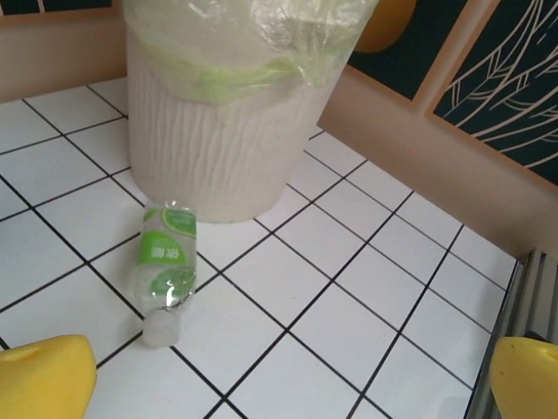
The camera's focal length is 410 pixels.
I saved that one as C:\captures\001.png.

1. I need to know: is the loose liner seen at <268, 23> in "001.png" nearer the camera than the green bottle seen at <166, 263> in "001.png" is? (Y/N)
Y
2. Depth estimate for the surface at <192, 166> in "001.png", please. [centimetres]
45.8 centimeters
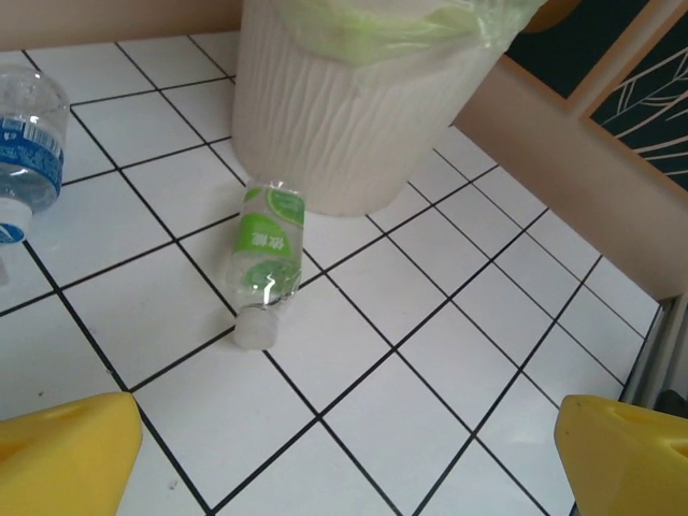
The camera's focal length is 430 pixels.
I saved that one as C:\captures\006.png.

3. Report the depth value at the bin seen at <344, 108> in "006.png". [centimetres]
35.1 centimeters
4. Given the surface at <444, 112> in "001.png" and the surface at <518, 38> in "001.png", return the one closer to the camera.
the surface at <518, 38> in "001.png"
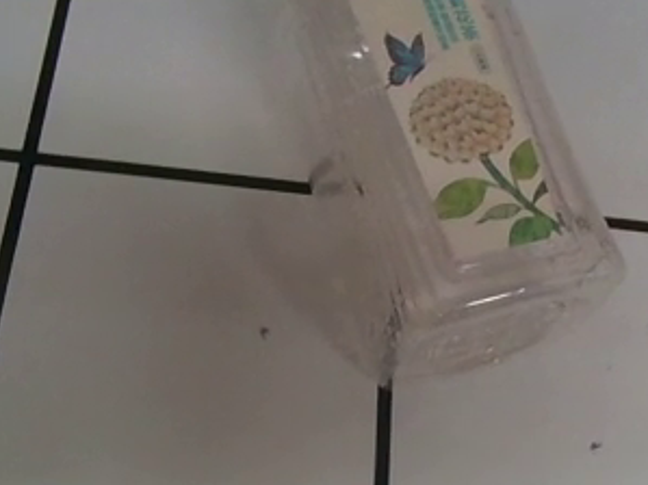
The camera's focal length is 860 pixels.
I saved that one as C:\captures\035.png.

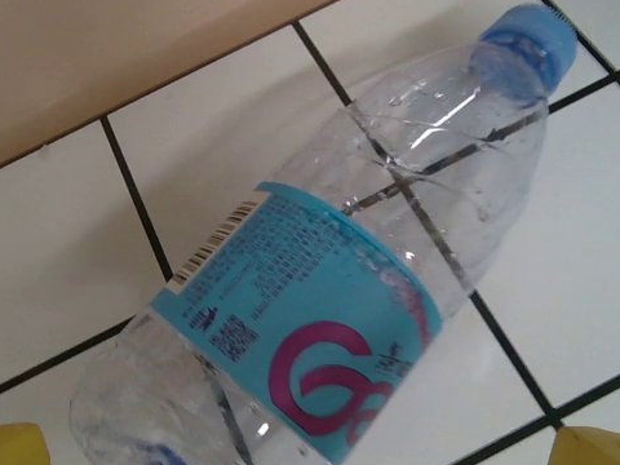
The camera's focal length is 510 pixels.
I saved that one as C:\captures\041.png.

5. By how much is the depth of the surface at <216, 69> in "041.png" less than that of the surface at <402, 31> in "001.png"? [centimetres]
43.6 centimeters
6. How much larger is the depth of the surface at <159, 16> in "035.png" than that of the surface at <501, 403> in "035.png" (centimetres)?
4.3 centimeters
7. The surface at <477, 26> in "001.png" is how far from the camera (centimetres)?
60.8 centimeters
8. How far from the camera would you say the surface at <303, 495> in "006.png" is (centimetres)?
29.8 centimeters
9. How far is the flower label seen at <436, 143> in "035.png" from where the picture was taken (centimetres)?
18.9 centimeters
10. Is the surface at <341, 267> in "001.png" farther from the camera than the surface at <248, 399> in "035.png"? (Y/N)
Y
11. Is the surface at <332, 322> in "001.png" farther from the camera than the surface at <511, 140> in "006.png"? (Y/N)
N
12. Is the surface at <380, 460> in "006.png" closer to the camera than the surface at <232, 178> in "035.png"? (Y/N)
N
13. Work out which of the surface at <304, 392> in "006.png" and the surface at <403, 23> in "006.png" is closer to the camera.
the surface at <403, 23> in "006.png"
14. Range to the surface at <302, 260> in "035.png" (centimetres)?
23.9 centimeters
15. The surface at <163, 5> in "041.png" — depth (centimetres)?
21.5 centimeters
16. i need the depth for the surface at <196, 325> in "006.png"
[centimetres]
34.4 centimeters
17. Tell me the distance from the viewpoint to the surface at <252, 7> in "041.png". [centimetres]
23.7 centimeters
